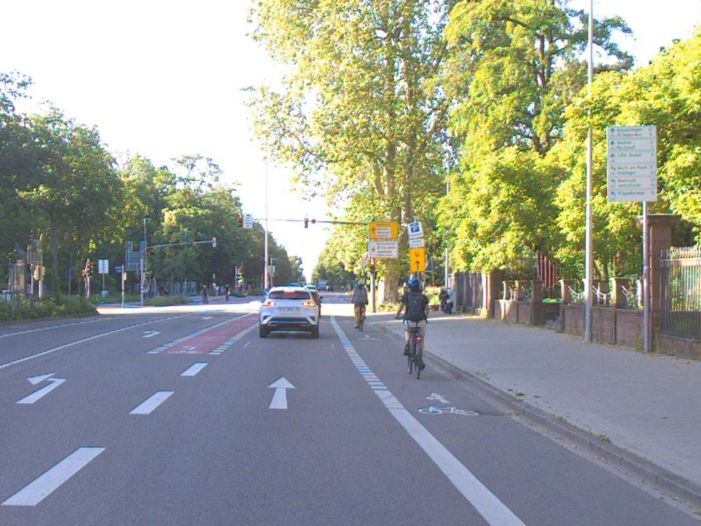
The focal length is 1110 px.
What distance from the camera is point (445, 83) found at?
189ft

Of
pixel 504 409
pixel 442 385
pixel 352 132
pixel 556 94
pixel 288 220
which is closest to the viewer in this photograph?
pixel 504 409

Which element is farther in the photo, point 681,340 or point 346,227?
point 346,227

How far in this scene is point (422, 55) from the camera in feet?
213

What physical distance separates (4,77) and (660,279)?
28485 millimetres

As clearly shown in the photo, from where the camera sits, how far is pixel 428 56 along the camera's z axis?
249 feet

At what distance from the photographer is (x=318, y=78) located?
6304cm

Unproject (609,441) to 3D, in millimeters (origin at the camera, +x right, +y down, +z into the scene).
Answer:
(2609, 1719, 11384)

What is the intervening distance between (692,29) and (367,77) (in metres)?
37.7

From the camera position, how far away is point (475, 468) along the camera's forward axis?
10051mm

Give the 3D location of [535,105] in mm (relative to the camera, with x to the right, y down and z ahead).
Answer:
(8381, -6788, 51217)

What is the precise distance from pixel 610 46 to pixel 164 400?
39.9 m

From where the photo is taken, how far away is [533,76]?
51455 mm

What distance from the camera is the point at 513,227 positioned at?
40.6 metres

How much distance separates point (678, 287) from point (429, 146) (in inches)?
1782

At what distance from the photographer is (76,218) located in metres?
59.7

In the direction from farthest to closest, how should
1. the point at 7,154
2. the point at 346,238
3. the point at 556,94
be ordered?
the point at 346,238 > the point at 556,94 > the point at 7,154

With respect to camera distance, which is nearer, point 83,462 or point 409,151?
point 83,462

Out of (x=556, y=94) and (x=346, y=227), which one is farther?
(x=346, y=227)

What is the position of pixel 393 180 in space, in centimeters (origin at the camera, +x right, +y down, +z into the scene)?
(265, -478, 6853)

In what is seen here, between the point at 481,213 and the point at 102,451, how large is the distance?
32063 mm

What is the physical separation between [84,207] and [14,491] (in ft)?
172

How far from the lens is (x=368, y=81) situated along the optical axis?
61.0 meters
